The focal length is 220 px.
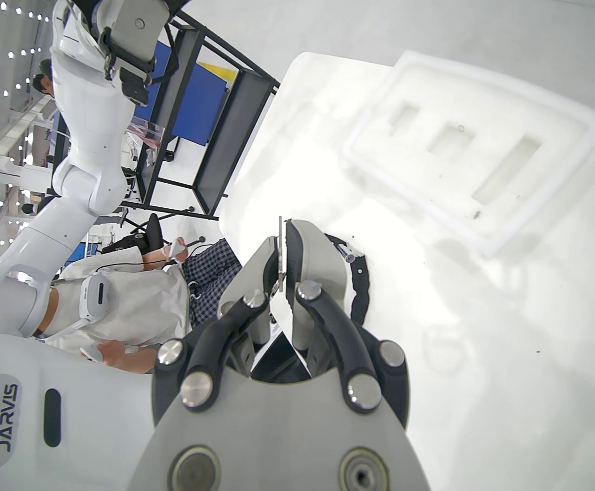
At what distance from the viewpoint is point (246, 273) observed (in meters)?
0.10

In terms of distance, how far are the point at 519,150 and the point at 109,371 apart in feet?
2.29

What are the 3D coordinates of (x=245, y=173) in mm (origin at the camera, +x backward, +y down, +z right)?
(-721, -203, -147)

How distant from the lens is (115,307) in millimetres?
765

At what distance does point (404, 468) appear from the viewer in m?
0.04

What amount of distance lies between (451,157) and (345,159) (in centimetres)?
17.9

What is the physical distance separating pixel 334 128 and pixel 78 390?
643mm

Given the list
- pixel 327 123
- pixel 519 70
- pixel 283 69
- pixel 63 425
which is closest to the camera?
pixel 63 425

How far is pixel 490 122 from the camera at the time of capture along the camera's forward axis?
0.28 metres

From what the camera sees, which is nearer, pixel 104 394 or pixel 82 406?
pixel 82 406

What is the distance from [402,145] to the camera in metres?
0.36

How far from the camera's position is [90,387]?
0.991ft

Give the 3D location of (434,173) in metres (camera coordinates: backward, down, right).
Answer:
(-0.328, -0.096, 0.220)

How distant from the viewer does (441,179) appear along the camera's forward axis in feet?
1.06

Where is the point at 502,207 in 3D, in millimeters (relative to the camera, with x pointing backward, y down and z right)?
(-269, -38, 274)

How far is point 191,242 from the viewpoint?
2.30 m

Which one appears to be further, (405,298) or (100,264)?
(100,264)

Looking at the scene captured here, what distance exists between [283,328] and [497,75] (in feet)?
1.98

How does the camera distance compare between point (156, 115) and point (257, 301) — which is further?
point (156, 115)

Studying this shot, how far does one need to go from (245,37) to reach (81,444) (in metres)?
2.79

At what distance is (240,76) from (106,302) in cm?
125.1

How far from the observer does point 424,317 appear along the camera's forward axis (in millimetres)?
347

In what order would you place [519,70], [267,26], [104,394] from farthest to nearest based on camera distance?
1. [267,26]
2. [519,70]
3. [104,394]
